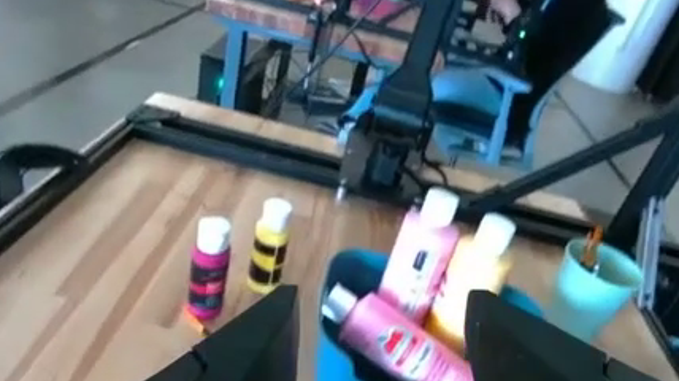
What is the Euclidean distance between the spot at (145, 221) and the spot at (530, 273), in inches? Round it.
19 inches

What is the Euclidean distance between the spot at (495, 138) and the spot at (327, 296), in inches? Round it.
73 inches

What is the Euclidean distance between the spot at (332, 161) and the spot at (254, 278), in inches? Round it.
12 inches

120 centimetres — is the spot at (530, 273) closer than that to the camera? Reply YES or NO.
YES

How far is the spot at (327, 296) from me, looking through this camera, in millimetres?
435 millimetres

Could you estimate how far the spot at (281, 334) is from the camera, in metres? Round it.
0.08 metres

